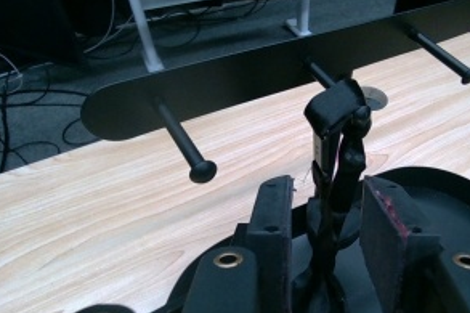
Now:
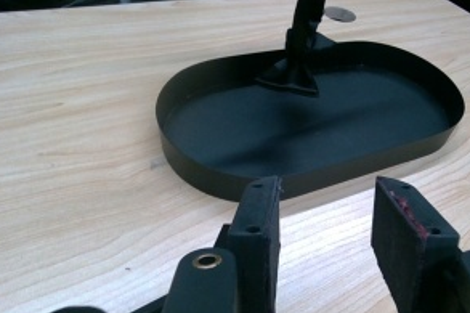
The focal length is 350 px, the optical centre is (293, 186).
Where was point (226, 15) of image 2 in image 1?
[239, 126]
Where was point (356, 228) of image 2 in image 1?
out of view
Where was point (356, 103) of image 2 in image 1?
hidden
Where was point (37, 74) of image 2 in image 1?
[36, 267]
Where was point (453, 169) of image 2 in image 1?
out of view
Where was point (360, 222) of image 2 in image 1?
out of view
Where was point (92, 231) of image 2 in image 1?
out of view
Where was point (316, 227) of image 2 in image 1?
out of view
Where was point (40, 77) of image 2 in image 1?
[39, 272]
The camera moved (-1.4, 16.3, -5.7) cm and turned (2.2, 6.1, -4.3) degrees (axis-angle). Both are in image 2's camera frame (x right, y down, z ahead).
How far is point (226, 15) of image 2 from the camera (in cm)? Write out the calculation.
Match in image 1: (239, 126)
Lens distortion: small
With the camera's turn undone = (239, 126) rotated by (-2.2, -6.1, 4.3) degrees = (205, 133)
Shift in y = 133 − 15 = 118 px
Pixels from centre = 133 − 186 = -53 px
Depth = (focal length × move down − pixels from centre × move ahead) ÷ shift = (350 × 16.3 − (-53) × (-5.7)) ÷ 118 = (5705 − 302.1) ÷ 118 = 5402.9 ÷ 118 = 45.8 cm
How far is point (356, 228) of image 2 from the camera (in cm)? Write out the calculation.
Match in image 1: out of view, so can't triangulate
Estimated depth ≈ 26.1 cm
